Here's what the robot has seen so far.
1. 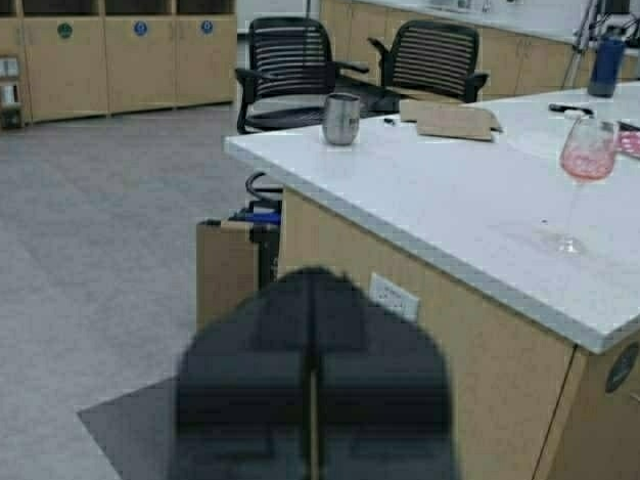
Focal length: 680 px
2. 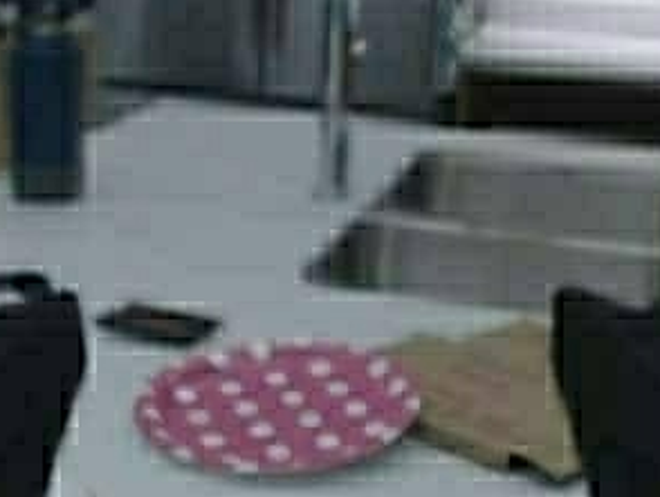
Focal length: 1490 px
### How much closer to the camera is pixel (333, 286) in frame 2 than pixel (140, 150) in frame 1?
2.42 m

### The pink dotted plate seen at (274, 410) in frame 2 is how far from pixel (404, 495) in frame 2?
Roughly 0.15 m

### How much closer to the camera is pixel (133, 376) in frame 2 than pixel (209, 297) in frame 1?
0.99 m

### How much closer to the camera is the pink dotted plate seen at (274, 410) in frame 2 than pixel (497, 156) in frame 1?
0.45 m

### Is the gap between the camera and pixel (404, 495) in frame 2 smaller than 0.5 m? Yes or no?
No

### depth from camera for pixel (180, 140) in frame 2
Roughly 2.11 m

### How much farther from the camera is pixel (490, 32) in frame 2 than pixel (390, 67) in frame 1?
0.68 m

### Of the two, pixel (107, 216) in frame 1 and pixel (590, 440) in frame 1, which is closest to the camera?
Pixel (590, 440) in frame 1

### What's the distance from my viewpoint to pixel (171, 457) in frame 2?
Roughly 1.04 m

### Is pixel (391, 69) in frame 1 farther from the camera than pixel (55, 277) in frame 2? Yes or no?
Yes

